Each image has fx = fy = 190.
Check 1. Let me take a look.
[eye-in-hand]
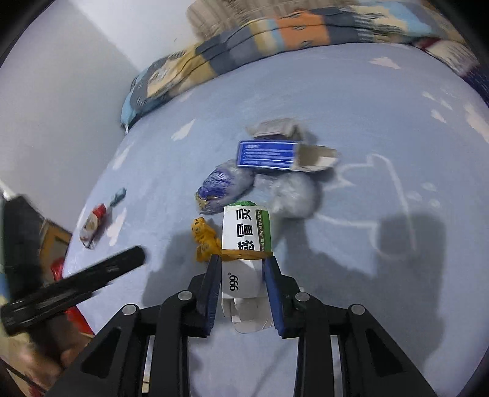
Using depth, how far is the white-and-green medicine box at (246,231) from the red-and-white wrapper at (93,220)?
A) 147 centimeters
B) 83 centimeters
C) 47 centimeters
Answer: C
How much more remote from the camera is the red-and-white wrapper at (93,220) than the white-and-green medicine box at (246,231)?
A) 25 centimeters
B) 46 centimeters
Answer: A
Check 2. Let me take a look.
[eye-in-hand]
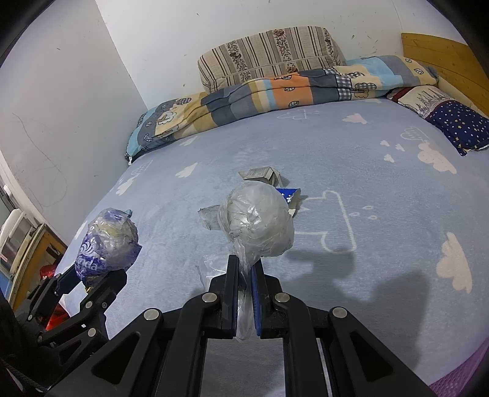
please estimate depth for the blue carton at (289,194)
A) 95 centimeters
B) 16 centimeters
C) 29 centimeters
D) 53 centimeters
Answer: C
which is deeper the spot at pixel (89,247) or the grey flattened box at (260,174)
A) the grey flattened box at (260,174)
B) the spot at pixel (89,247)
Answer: A
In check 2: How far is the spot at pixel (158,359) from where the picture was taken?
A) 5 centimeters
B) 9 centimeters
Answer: A
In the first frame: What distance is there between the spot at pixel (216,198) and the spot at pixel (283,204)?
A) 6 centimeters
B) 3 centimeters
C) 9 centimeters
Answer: C
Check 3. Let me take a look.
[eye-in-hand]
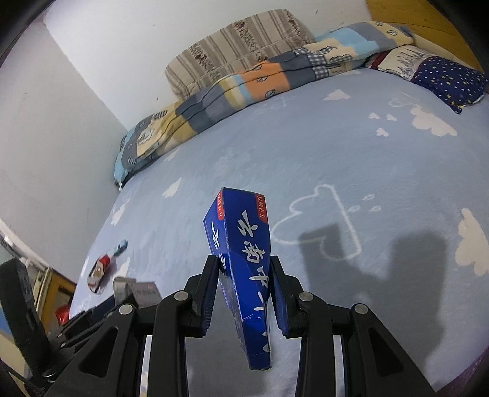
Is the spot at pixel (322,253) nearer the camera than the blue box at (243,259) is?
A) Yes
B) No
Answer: B
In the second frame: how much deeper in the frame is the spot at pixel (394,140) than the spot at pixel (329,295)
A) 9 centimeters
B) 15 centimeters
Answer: B
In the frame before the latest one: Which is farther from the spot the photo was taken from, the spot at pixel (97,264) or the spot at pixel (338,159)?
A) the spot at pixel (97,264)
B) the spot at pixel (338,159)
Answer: B
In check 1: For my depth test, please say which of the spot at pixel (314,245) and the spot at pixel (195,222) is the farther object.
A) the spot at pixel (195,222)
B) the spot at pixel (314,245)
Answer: A
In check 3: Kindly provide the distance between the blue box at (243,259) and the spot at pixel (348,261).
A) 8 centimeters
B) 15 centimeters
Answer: B
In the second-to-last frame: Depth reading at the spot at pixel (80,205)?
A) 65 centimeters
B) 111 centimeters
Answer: A
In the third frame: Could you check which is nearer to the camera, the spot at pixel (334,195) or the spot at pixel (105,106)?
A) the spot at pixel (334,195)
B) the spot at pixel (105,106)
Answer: A
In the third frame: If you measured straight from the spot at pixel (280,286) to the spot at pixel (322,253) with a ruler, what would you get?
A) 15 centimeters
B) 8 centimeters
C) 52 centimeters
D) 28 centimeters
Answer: A
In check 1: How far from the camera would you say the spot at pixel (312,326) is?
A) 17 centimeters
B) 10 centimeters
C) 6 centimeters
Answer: C
